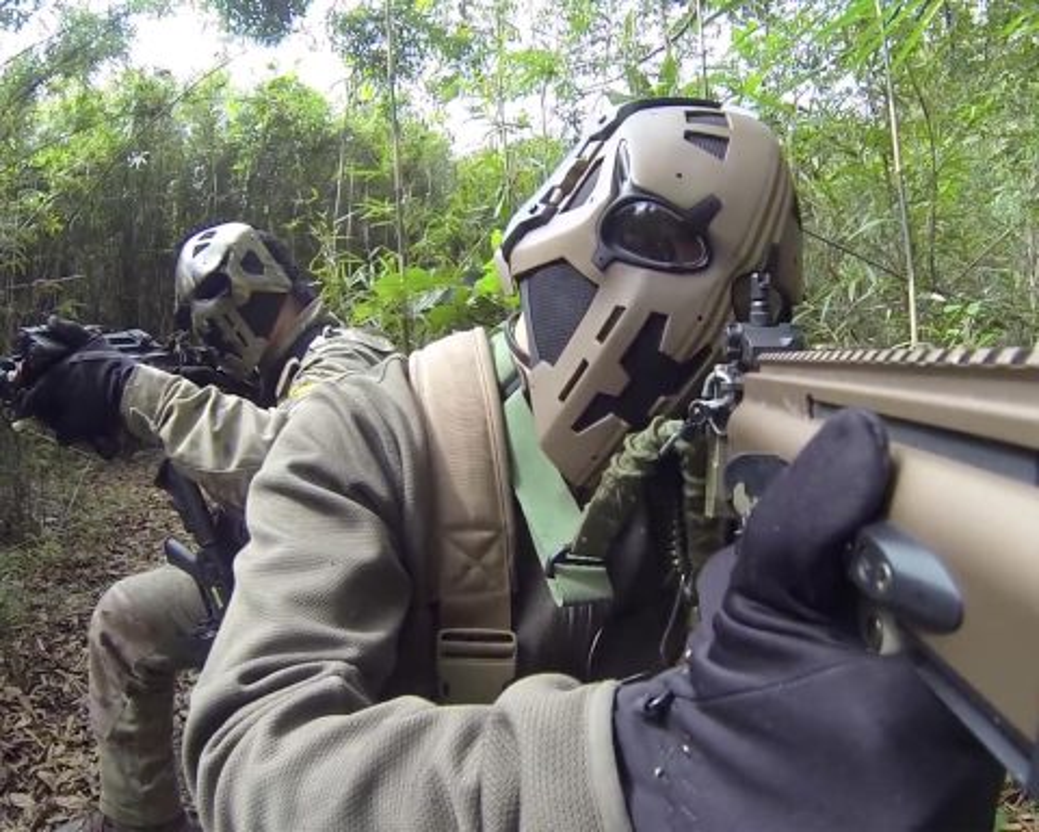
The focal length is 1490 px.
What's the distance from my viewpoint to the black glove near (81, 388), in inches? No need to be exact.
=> Close to 87 in.
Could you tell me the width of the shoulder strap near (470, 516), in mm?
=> About 58 mm.
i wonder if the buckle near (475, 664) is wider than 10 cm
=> No
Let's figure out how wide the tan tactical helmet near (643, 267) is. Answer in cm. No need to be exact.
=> 22 cm or so.
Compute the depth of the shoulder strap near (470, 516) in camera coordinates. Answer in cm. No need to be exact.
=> That's 117 cm.
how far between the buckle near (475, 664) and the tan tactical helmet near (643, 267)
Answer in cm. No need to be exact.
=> I'd say 34 cm.
